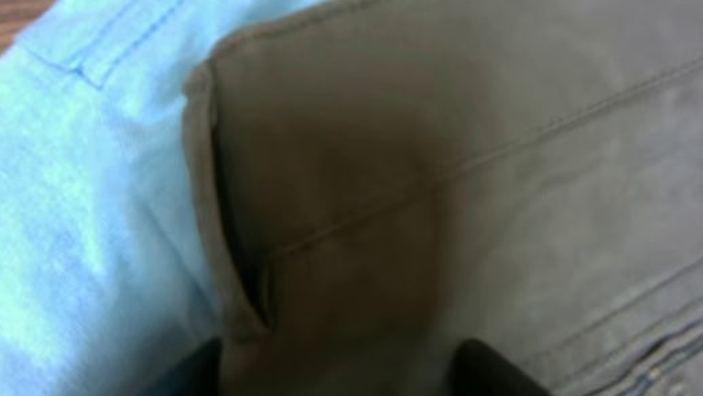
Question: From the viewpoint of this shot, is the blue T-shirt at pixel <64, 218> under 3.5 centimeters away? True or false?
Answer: False.

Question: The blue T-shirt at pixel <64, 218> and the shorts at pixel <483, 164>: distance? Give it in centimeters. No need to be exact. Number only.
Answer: 9

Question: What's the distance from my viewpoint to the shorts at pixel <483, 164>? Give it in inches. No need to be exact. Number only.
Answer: 4

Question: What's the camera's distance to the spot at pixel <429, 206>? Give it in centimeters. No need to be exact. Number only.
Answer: 10

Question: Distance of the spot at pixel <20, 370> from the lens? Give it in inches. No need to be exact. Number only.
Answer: 3

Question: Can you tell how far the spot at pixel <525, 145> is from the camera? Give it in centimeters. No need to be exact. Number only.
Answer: 10

